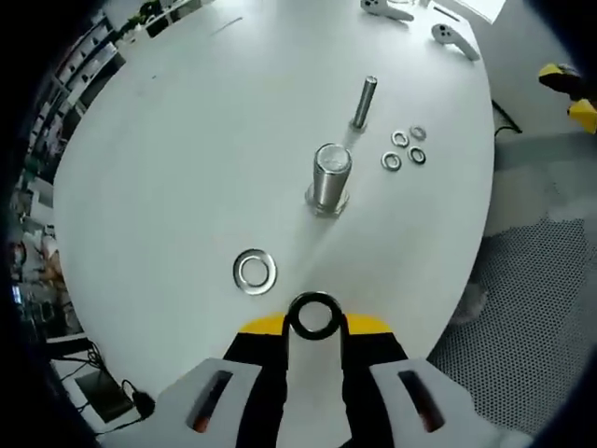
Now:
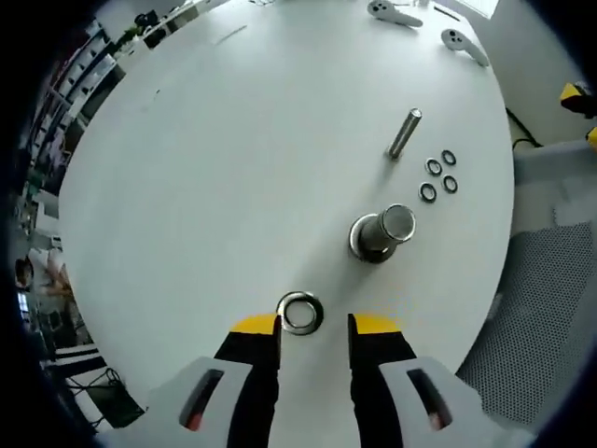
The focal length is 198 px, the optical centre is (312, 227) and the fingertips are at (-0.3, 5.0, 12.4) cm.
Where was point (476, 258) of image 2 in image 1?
[445, 229]
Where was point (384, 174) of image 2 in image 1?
[348, 142]
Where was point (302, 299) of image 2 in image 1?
[257, 256]
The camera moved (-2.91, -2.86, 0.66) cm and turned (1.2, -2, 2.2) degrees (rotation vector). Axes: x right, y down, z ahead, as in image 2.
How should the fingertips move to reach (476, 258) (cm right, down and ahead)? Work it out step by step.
In image 1: (445, 229)
Lens distortion: too large to triangulate
Depth ≈ 14.4 cm
Right of the camera ≈ 16.2 cm
Down from the camera ≈ 3.0 cm
From the fingertips = (right, down, depth) − fingertips = (16.2, 3.0, 14.4) − (-0.3, 5.0, 12.4) = (16.5, -2.0, 2.0) cm
Is that point where the fingertips would close? no
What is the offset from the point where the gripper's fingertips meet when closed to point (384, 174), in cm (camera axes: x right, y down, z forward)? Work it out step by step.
In image 1: (348, 142)
Lens distortion: too large to triangulate
Depth ≈ 16.4 cm
Right of the camera ≈ 6.5 cm
Down from the camera ≈ -4.8 cm
From the fingertips = (right, down, depth) − fingertips = (6.5, -4.8, 16.4) − (-0.3, 5.0, 12.4) = (6.8, -9.8, 4.0) cm
Is that point where the fingertips would close? no
